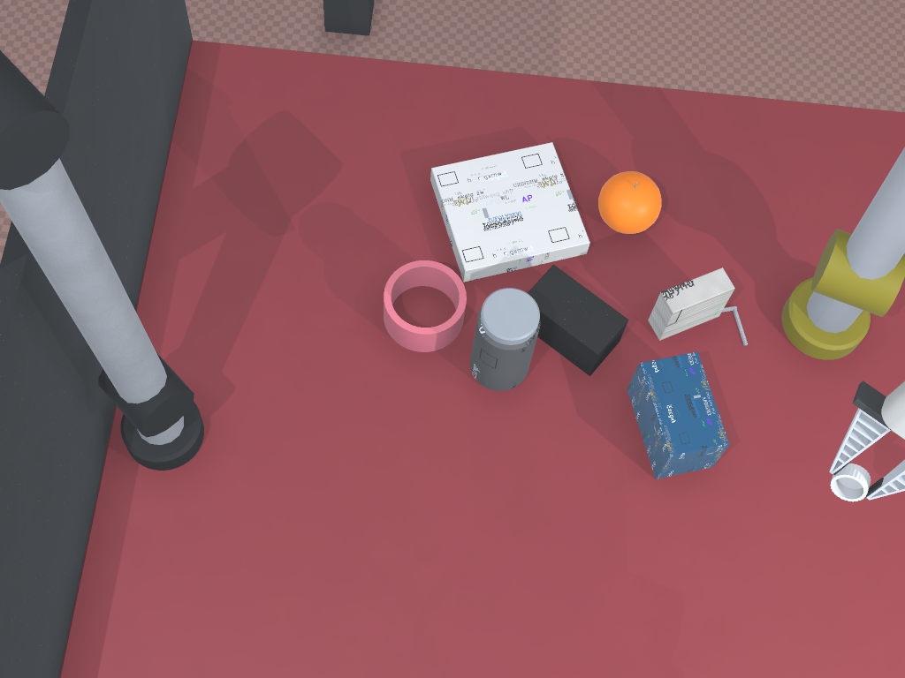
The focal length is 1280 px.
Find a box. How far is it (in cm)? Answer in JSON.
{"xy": [677, 415], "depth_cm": 134.7}
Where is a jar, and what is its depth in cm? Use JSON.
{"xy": [505, 339], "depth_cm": 130.5}
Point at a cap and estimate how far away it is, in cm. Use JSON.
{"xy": [851, 483], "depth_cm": 104.5}
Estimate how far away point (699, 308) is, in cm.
142.5
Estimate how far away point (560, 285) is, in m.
1.42
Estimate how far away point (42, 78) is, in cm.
251.3
